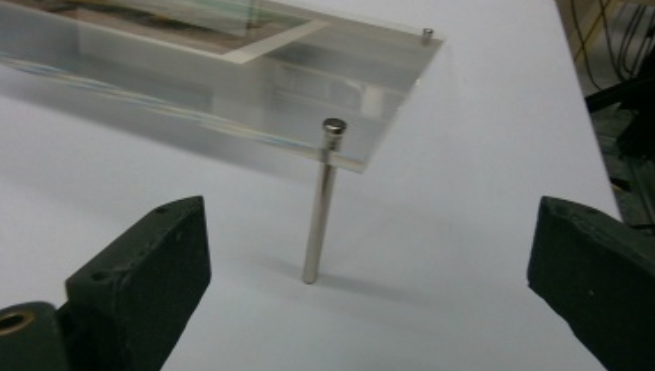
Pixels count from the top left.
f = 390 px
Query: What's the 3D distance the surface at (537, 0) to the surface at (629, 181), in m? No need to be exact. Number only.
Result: 0.95
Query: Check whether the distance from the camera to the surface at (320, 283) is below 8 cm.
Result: No
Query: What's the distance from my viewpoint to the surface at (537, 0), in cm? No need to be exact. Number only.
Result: 39
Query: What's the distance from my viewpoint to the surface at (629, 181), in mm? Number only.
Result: 1064
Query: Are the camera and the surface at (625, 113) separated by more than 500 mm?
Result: Yes
